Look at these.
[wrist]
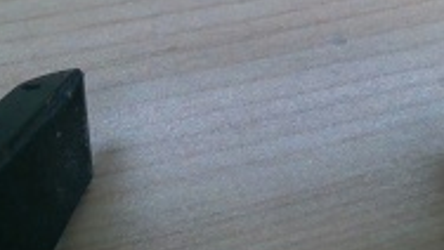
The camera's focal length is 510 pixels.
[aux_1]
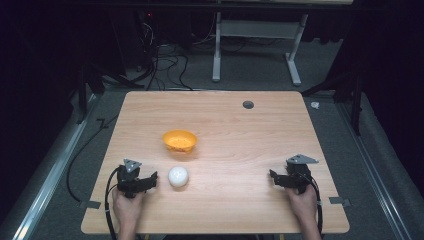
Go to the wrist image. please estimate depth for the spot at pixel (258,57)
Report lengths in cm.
~11.4 cm
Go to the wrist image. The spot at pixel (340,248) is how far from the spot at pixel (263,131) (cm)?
~2.8 cm
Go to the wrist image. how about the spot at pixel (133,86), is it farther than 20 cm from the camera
nope
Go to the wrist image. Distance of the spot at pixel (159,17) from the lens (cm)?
~11.9 cm
